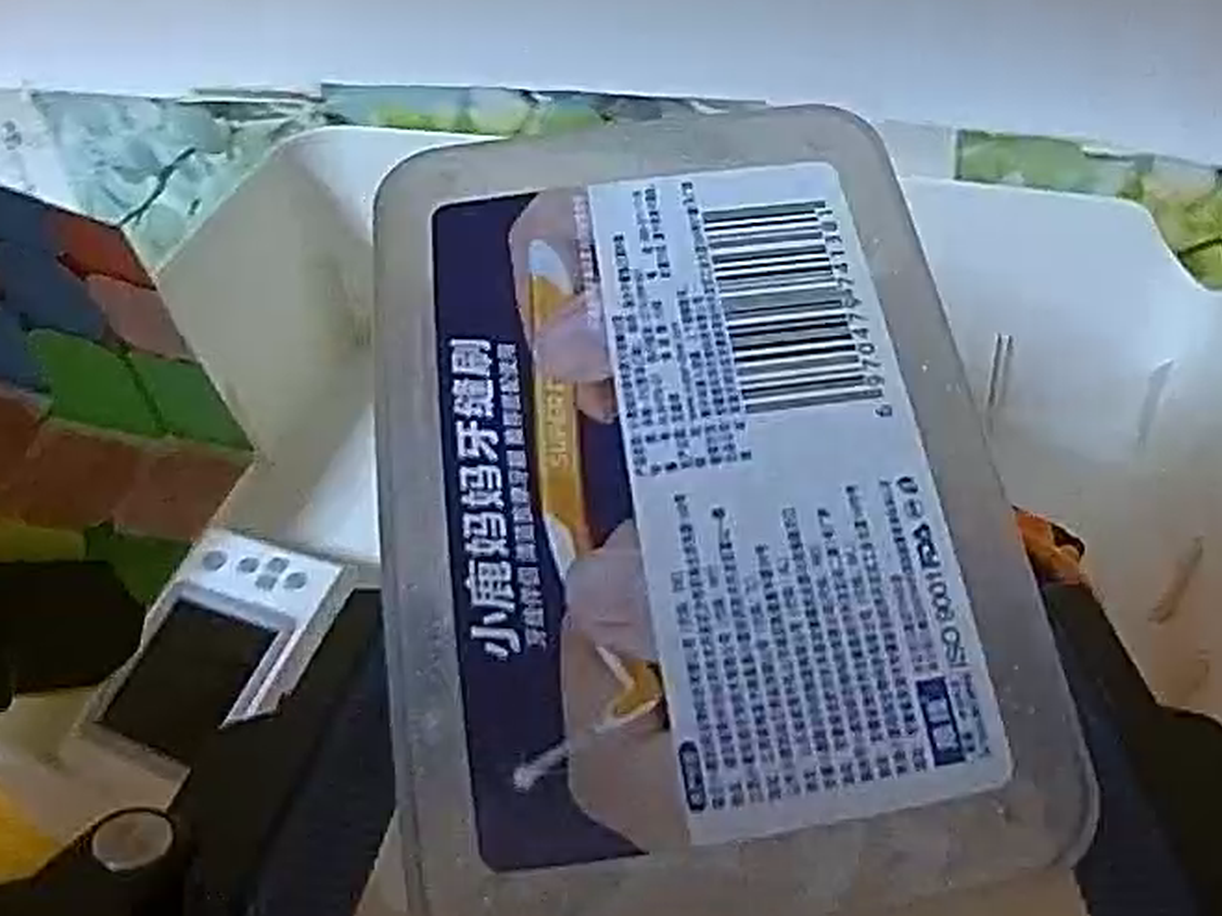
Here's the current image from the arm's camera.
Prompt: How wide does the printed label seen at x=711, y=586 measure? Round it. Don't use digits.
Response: Five centimetres

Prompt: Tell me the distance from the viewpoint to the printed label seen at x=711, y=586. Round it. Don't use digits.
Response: Ten centimetres

